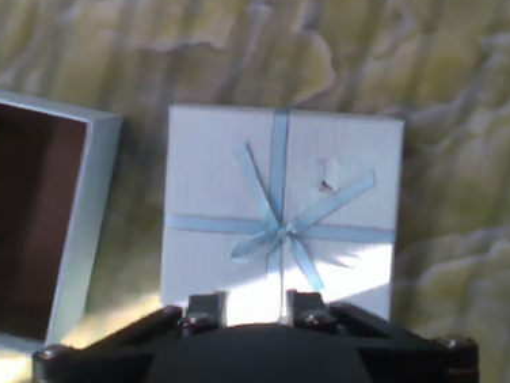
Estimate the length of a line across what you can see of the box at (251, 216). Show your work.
Physical span: about 14.0 cm
Edge pixels: (164, 212), (394, 224)
Span in pixels = sqrt((394 - 164)^2 + (224 - 212)^2) = 230 px
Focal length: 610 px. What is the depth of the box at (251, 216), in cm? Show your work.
Depth = focal length * physical span / span in pixels = 610 * 14.0 / 230 = 37.1 cm
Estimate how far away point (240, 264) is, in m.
0.374
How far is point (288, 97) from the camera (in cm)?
39.9
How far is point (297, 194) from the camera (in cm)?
37.0
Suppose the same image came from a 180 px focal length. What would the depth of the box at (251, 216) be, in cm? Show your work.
Depth = focal length * physical span / span in pixels = 180 * 14.0 / 230 = 11.0 cm
